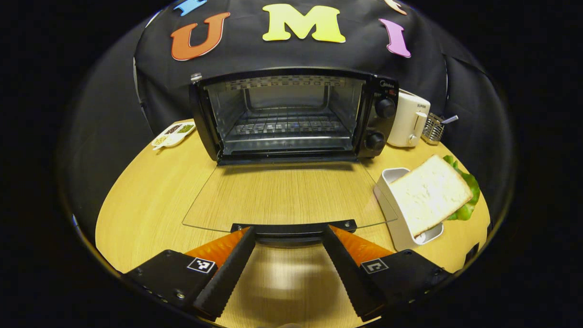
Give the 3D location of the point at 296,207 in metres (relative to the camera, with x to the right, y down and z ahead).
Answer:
(0.007, 0.070, 0.210)

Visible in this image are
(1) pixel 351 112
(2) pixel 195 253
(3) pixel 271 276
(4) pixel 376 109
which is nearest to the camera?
(2) pixel 195 253

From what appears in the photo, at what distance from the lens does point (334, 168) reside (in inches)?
10.66

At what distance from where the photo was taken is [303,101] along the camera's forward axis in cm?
39.0

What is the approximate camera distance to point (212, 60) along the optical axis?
1.321ft

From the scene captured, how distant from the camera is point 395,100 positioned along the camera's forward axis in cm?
18.1

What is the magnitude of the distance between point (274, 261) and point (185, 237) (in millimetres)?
139

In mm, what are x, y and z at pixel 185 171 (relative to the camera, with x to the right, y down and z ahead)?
(-230, 17, 273)

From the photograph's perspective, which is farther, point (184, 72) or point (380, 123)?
point (184, 72)

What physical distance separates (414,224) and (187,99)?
31.84 inches

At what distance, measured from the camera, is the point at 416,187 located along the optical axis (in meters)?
0.16

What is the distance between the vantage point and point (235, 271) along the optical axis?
0.08m

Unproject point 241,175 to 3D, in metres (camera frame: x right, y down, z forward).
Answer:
(-0.089, 0.023, 0.264)

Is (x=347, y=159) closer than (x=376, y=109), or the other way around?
(x=376, y=109)

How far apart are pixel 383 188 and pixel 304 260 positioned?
6.13 inches

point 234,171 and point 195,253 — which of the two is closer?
point 195,253

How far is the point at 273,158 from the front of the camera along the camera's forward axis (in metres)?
0.26

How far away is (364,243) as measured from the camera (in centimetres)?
9.8

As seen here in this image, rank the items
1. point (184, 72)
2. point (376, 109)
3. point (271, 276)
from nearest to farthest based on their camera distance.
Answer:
1. point (271, 276)
2. point (376, 109)
3. point (184, 72)

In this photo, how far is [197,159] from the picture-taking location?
302 millimetres

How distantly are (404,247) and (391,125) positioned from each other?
21.4 cm

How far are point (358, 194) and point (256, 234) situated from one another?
6.55 inches
